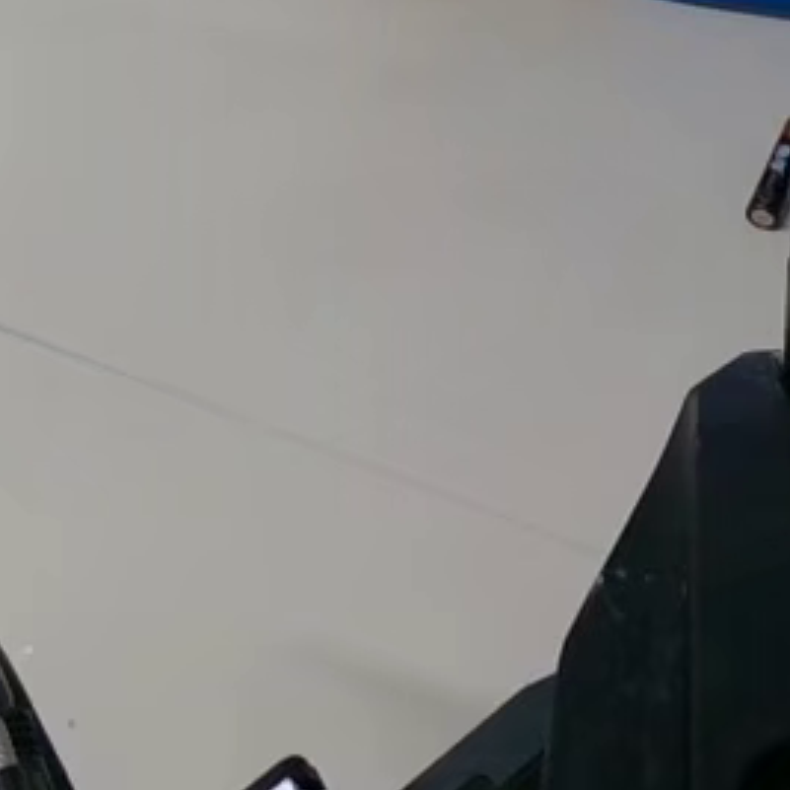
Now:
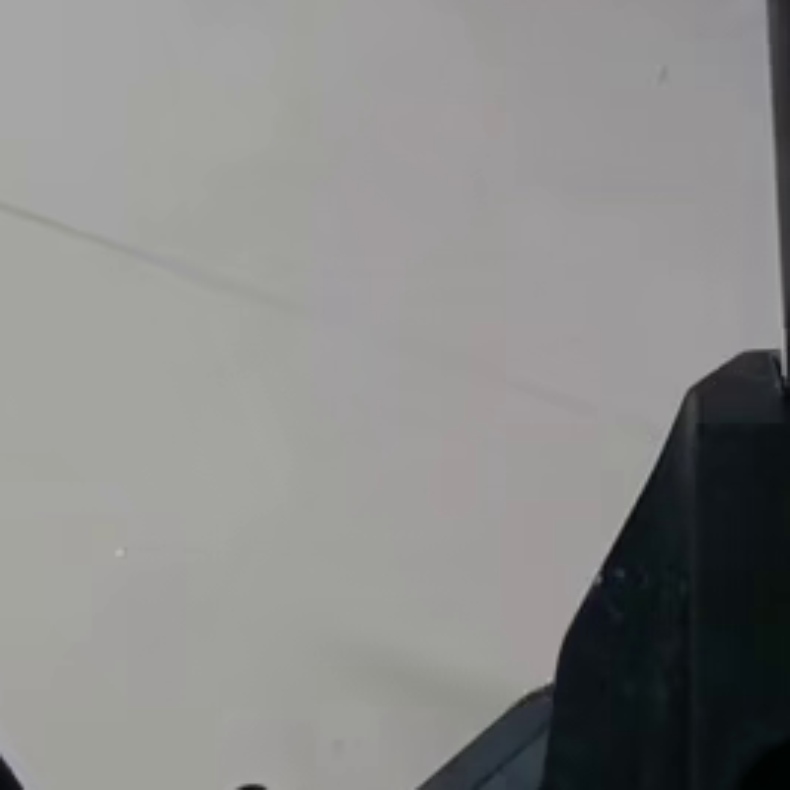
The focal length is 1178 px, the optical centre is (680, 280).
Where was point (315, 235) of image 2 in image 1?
[241, 338]
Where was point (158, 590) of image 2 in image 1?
[76, 691]
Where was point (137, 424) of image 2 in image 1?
[59, 524]
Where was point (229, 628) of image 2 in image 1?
[146, 730]
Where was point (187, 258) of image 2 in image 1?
[115, 358]
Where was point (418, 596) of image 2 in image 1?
[333, 699]
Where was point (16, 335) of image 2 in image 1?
out of view
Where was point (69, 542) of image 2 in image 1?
out of view
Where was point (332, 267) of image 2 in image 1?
[258, 371]
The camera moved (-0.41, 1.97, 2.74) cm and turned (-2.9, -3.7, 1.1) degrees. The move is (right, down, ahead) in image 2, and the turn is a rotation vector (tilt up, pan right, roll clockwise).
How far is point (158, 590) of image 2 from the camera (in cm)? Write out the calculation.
Same point in image 1: (76, 691)
Lens distortion: too large to triangulate
Estimated depth ≈ 37.1 cm
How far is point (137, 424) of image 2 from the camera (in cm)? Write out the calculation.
Same point in image 1: (59, 524)
Lens distortion: small
With the camera's turn undone = (59, 524) rotated by (2.9, 3.7, -1.1) degrees = (162, 467)
Shift in y = 467 - 424 = 43 px
Pixels from centre = 467 - 280 = 187 px
Depth = (focal length · move down - pixels from centre · move ahead) / shift = (1178 · 1.97 - 187 · 2.74) / 43 = (2320.66 - 512.38) / 43 = 1808.28 / 43 = 42.1 cm
